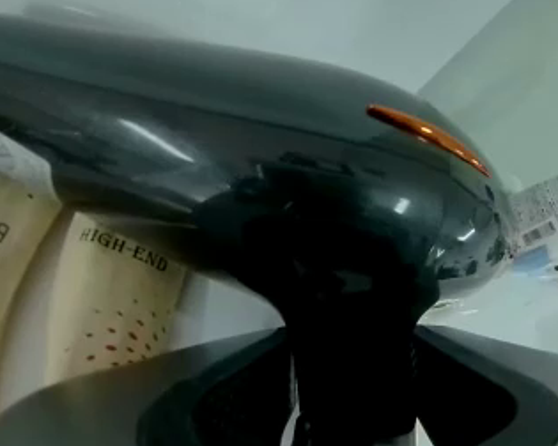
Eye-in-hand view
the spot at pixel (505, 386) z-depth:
4.9 centimeters
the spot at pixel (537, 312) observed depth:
25.9 centimeters
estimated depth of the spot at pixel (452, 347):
7.3 centimeters
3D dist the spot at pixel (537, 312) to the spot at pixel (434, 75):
37.8 centimeters
